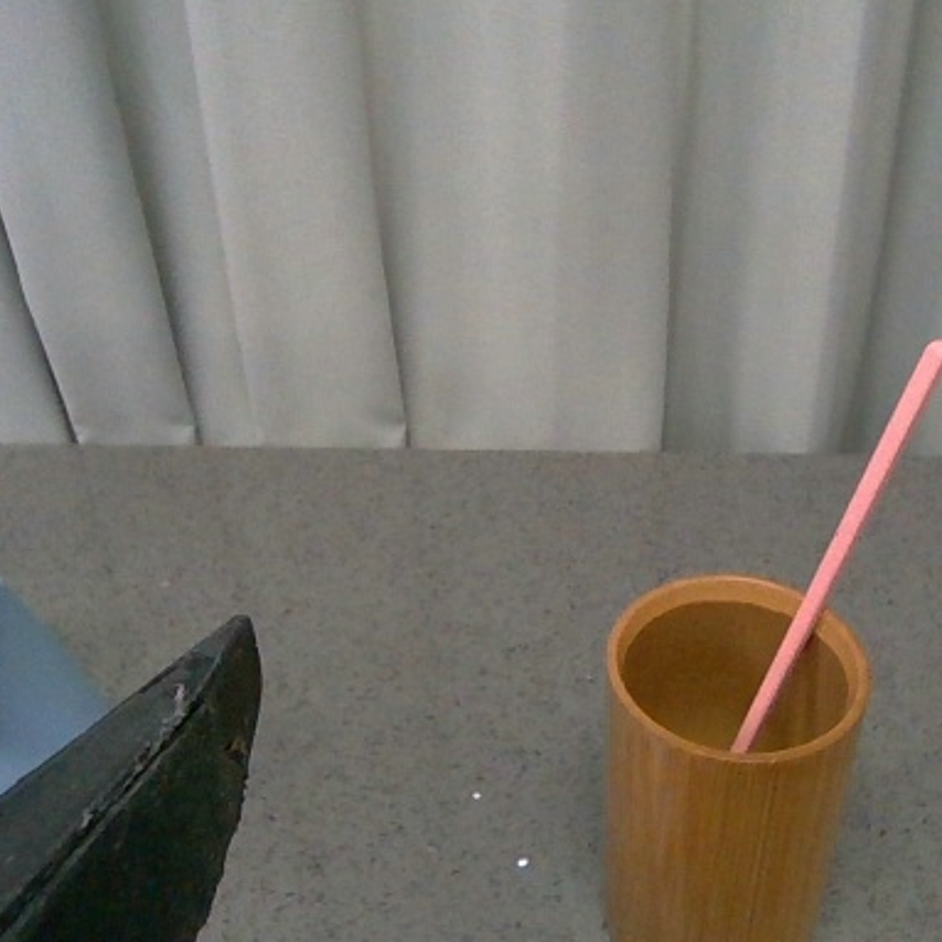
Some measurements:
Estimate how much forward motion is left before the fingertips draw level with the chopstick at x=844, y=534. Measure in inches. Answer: 6.5 in.
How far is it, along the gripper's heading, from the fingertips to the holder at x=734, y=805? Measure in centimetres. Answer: 11.7 cm.
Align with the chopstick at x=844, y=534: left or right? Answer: Right.
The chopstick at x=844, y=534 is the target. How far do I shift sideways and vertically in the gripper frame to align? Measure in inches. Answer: Right 3.0 in, down 4.3 in.
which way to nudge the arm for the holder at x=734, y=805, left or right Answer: Right.
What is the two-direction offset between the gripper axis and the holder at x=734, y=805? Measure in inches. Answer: Right 1.7 in, down 6.8 in.
